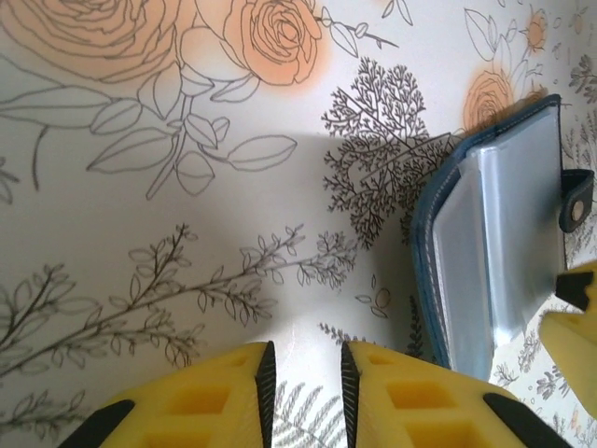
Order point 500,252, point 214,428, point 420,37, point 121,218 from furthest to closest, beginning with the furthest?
1. point 500,252
2. point 420,37
3. point 121,218
4. point 214,428

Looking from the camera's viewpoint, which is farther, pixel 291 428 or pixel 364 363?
pixel 291 428

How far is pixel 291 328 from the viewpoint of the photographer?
106 millimetres

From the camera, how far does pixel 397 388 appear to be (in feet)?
0.225

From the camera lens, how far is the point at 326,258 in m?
0.111

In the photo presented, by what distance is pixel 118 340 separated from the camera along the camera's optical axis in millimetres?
79

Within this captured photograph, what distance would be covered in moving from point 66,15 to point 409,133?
10.0cm

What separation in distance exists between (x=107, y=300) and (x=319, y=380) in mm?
69

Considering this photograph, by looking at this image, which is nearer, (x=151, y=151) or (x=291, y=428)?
(x=151, y=151)

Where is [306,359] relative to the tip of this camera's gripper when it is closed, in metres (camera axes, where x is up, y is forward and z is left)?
(-0.007, 0.018, 0.000)

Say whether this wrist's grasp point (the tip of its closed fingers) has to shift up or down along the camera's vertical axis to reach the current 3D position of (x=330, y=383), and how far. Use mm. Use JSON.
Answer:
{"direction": "down", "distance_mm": 18}

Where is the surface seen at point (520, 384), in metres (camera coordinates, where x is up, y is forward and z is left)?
(-0.092, 0.207, -0.126)

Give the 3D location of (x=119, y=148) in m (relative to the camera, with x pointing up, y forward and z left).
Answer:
(0.016, 0.075, 0.038)

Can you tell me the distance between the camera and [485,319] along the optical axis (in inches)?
5.47

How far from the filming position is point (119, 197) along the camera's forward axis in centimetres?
7.6

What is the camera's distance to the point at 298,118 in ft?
0.323

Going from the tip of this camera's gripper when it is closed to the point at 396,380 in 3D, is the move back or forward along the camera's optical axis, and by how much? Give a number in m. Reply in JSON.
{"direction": "back", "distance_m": 0.025}

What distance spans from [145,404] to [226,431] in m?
0.018

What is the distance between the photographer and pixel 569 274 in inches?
7.32

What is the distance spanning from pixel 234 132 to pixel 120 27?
0.031 m

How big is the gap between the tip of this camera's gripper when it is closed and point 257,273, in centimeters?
2.5

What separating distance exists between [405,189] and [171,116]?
0.082 m

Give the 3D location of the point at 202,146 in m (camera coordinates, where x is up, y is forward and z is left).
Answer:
(0.018, 0.085, 0.023)

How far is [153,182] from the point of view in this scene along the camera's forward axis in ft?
0.260

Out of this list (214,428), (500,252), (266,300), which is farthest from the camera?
(500,252)

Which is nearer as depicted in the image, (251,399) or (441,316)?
(251,399)

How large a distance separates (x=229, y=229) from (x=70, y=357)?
0.043 metres
